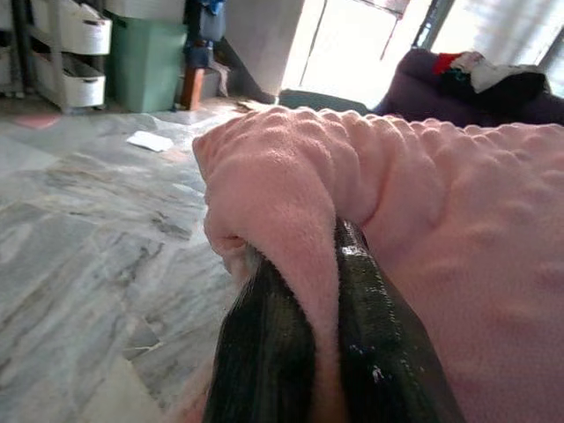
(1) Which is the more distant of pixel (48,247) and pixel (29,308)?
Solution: The farther one is pixel (48,247).
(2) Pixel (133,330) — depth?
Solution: It's about 90.5 centimetres away.
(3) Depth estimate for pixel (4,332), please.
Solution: It's roughly 83.0 centimetres from the lens.
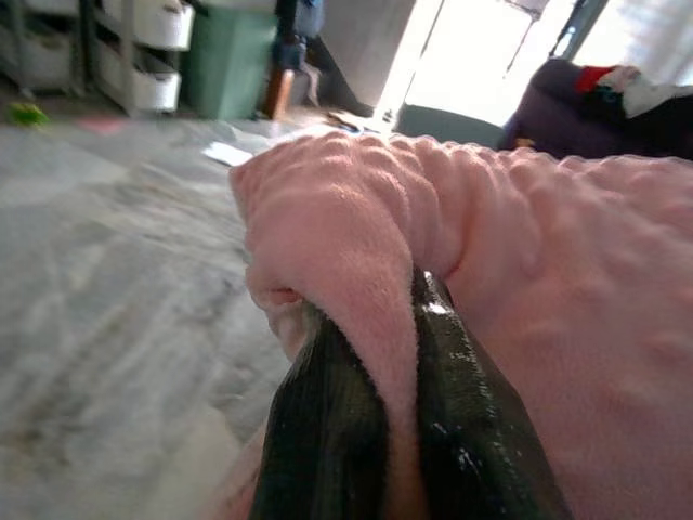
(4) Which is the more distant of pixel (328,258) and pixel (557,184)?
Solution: The farther one is pixel (557,184).
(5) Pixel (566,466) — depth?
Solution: It's about 7.7 centimetres away.
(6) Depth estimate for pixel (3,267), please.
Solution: It's roughly 101.8 centimetres from the lens.
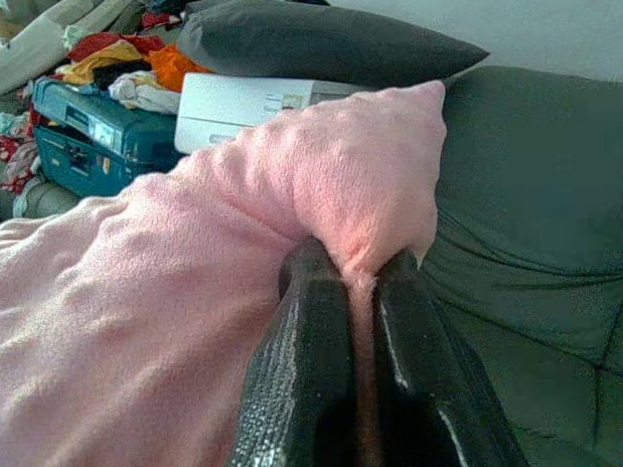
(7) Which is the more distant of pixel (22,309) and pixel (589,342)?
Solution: The farther one is pixel (589,342).
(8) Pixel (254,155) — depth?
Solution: It's about 12.5 centimetres away.
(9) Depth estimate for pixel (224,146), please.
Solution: It's roughly 13.6 centimetres from the lens.
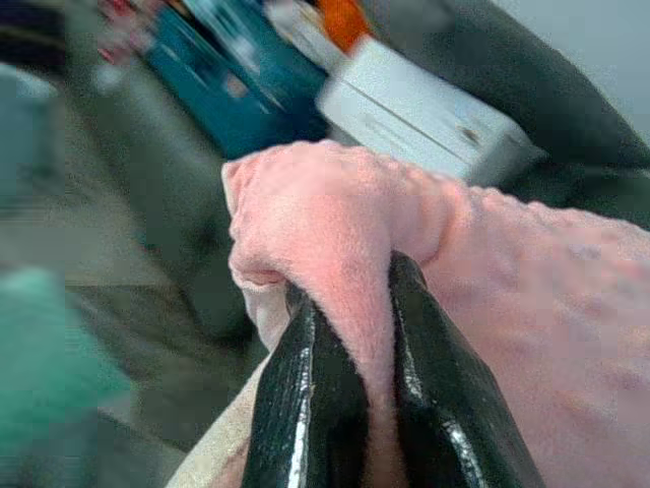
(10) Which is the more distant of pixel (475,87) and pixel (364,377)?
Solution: The farther one is pixel (475,87).
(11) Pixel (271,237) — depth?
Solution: It's about 8.1 centimetres away.
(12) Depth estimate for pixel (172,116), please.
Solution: It's roughly 99.3 centimetres from the lens.
